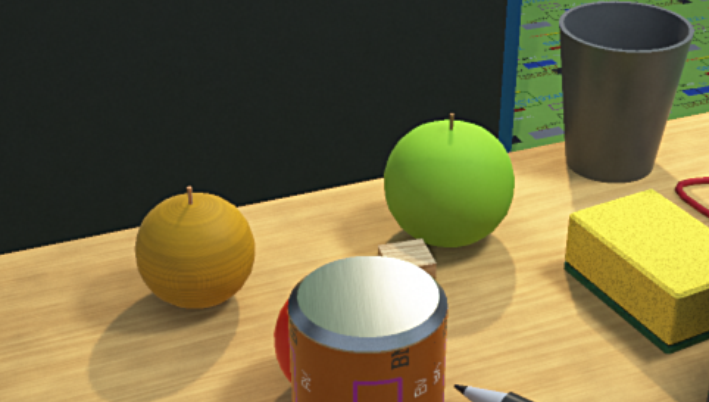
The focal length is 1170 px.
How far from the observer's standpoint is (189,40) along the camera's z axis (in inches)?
43.14

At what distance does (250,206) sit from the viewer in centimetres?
78.0

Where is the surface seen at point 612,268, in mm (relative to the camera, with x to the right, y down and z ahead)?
(148, 39, 664)

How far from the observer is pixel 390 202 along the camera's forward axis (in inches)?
28.19

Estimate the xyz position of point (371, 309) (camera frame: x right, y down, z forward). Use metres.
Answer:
(0.007, 0.044, 0.471)

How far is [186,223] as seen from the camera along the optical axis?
648mm

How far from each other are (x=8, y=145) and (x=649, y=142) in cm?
59.1

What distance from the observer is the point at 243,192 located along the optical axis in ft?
3.92

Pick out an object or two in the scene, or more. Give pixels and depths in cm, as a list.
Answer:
- cup (618, 86): 75.6 cm

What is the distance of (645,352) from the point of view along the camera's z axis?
64.1cm

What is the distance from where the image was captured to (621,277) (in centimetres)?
65.8

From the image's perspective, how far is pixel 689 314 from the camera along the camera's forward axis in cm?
62.9
